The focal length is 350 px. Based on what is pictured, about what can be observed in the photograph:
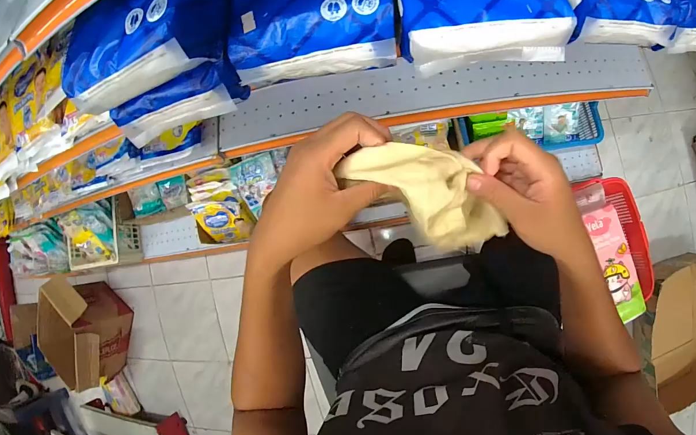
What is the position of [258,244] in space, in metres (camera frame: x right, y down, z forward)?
(-0.073, 0.023, 0.280)

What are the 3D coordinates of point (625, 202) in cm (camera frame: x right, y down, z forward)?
(77.1, -2.7, 76.8)

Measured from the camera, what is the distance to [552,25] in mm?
240

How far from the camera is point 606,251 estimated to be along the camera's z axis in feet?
2.233

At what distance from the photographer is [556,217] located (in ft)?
0.814

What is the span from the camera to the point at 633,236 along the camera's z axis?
783mm

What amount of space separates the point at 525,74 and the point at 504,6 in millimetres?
370

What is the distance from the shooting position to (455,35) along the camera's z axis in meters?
0.256

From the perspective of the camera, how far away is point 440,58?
0.930 ft

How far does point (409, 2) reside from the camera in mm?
257

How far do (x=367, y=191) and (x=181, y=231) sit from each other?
912 millimetres

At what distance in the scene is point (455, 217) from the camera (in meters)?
0.288

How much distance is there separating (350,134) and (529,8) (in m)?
0.198

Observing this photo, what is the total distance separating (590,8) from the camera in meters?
0.223

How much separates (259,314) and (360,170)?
0.520ft

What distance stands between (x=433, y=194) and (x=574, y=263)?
5.72 inches

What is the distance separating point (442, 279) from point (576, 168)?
1.788 feet

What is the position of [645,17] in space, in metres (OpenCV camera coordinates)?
(0.304, -0.212, 0.225)

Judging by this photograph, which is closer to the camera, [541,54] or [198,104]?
[541,54]
